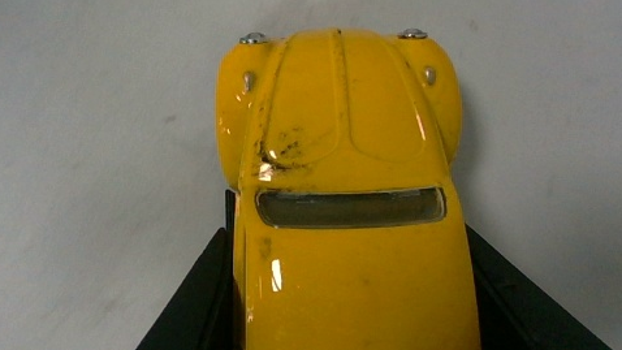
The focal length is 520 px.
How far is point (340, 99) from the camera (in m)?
0.090
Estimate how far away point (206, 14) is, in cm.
12.5
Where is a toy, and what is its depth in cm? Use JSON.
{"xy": [344, 199], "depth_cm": 8.3}
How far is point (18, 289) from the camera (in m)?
0.112
